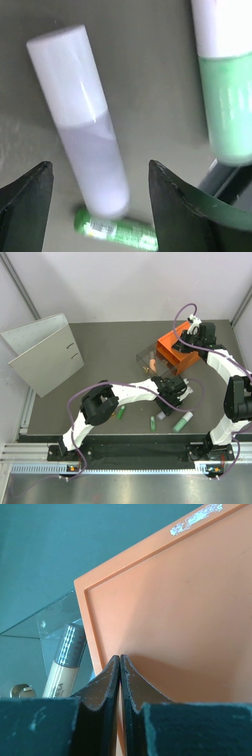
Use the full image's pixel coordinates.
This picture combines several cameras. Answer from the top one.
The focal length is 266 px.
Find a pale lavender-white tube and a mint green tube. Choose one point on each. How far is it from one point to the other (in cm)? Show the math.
Pale lavender-white tube: pixel (81, 116), depth ≈ 13.8 cm
Mint green tube: pixel (227, 72), depth ≈ 14.2 cm
Gap in the image plane ≈ 8.2 cm
Depth gap = 14.2 - 13.8 = 0.4 cm
Total distance = √(gap in the image plane² + depth gap²) = √(8.2² + 0.4²) = 8.2 cm
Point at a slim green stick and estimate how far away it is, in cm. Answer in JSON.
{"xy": [115, 230], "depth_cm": 19.5}
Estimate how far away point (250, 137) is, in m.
0.16
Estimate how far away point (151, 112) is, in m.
0.17
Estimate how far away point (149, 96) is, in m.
0.17
